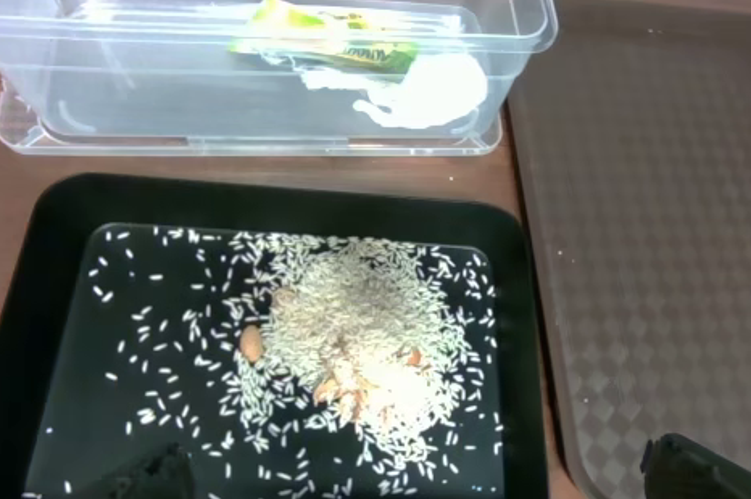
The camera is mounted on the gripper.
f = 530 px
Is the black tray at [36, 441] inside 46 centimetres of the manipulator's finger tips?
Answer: Yes.
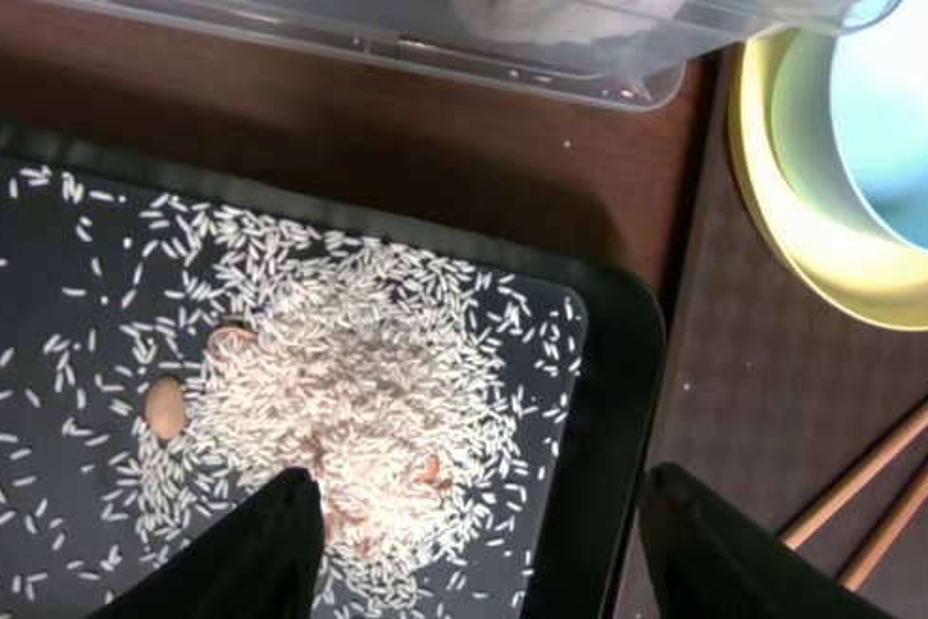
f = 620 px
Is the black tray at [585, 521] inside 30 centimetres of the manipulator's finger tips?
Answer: Yes.
